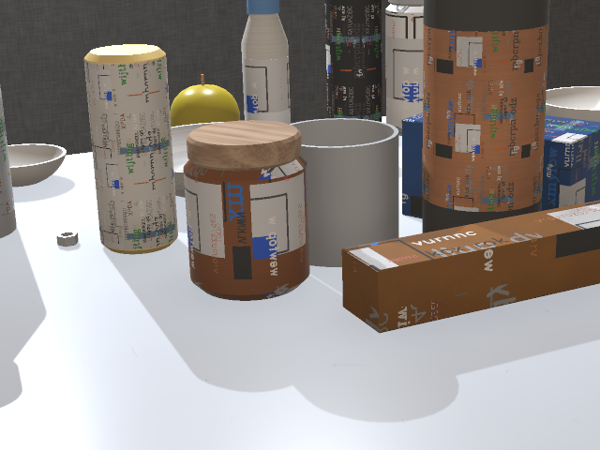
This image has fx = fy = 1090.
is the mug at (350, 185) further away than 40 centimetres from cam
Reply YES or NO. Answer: YES
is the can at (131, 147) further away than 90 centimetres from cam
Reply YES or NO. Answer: NO
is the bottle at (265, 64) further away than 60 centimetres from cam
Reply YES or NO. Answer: YES
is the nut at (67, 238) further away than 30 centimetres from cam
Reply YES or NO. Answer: YES
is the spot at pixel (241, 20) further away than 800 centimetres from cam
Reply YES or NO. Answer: NO
